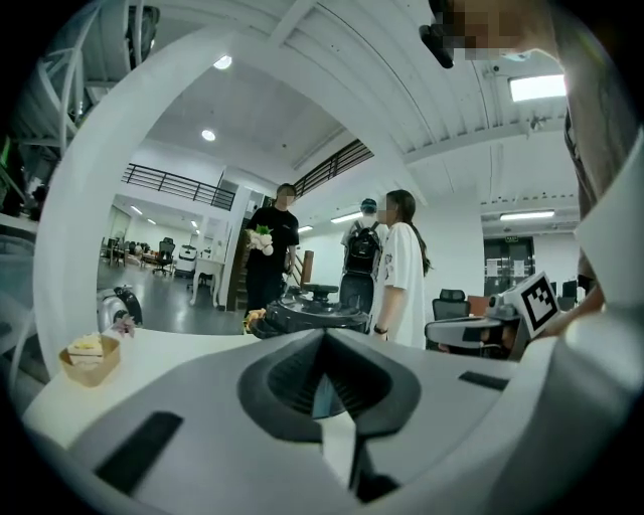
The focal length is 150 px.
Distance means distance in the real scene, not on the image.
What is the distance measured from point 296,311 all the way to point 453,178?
10.059 ft

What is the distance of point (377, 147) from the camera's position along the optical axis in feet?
5.01

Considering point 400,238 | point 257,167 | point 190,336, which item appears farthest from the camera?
point 257,167

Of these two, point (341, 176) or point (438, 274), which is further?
point (341, 176)

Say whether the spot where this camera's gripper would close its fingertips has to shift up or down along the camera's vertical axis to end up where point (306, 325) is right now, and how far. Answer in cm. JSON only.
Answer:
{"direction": "down", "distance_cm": 7.0}

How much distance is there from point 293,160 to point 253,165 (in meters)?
1.79

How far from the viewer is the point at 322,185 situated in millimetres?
3227

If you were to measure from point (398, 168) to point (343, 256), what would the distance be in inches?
102.52

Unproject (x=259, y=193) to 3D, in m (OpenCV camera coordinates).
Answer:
(-3.388, -3.384, 7.465)

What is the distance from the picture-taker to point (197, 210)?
4.64m

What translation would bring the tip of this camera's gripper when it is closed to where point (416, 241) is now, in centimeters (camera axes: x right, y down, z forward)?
(48.1, -12.9, 60.3)

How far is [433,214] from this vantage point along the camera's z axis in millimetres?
2462

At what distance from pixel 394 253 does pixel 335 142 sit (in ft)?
18.93

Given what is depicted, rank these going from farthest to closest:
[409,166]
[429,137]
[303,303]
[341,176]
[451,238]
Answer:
[341,176] > [451,238] > [409,166] > [429,137] > [303,303]

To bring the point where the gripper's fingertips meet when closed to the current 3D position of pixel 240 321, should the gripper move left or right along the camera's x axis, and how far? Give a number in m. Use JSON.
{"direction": "left", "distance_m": 1.124}

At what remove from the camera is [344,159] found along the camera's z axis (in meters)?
2.97

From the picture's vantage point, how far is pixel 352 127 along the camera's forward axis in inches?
51.11

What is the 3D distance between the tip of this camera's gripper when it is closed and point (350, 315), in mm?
227

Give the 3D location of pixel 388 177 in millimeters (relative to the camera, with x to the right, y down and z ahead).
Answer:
(1106, -1309, 2223)

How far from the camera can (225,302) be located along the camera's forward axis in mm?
2076

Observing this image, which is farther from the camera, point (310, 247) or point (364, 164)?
point (310, 247)

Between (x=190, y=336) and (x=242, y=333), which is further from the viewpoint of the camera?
(x=242, y=333)

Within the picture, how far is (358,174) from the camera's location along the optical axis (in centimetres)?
245.2

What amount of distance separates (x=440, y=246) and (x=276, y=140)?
6506mm

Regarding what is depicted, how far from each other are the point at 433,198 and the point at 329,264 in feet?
10.06

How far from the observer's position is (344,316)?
30.4cm

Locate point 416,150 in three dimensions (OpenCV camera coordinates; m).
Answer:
(1.273, -1.440, 1.607)
